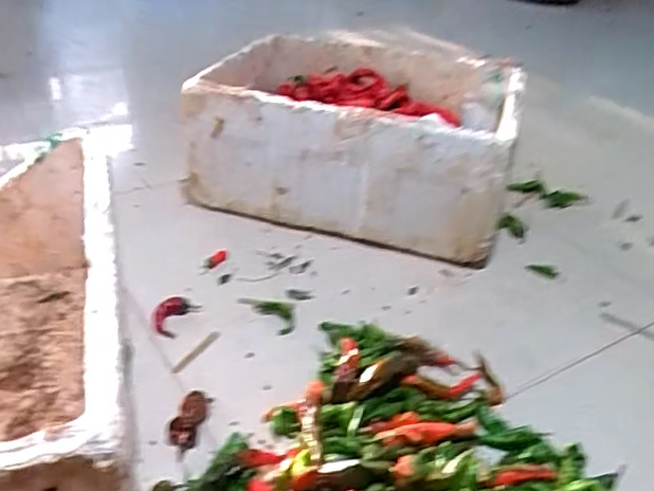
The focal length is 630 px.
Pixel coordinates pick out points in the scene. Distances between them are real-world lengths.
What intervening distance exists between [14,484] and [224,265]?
64.7 cm

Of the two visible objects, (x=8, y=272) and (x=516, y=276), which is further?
(x=516, y=276)

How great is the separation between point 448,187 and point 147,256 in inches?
22.23

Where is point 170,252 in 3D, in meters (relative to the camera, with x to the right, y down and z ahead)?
(-0.286, 0.013, 1.157)

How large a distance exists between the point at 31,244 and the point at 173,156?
401mm

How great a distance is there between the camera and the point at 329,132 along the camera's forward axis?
114.1 cm

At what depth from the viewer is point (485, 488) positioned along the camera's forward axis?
0.74m

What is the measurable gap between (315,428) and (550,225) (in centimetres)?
84.5

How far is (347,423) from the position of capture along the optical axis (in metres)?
0.79

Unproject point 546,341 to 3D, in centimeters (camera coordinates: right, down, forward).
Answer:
(35.4, 15.4, 102.0)

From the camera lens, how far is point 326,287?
109.3 cm

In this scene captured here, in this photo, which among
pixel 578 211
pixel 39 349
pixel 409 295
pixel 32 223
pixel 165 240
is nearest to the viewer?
pixel 39 349

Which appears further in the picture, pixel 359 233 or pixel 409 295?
pixel 359 233

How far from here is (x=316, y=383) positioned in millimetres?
857

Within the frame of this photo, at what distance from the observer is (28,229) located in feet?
3.20

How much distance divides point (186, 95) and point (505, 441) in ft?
2.68

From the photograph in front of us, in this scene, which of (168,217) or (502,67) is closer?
(168,217)

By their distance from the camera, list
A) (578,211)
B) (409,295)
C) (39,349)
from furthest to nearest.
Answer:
(578,211)
(409,295)
(39,349)

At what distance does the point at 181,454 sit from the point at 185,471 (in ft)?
0.09

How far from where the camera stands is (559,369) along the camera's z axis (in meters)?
0.97

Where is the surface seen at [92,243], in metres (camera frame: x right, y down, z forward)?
(-0.267, -0.002, 0.720)

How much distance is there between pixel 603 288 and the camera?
1169mm

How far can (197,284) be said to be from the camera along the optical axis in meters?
1.06
